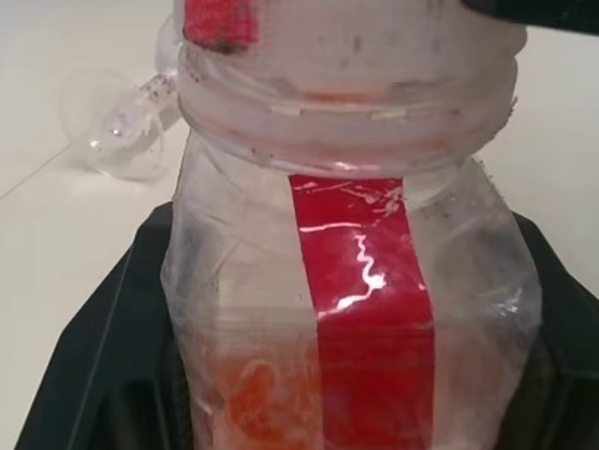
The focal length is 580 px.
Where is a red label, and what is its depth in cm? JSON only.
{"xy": [370, 299], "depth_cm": 5.6}
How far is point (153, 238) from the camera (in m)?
0.07
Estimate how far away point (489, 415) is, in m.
0.06
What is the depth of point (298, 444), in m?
0.06
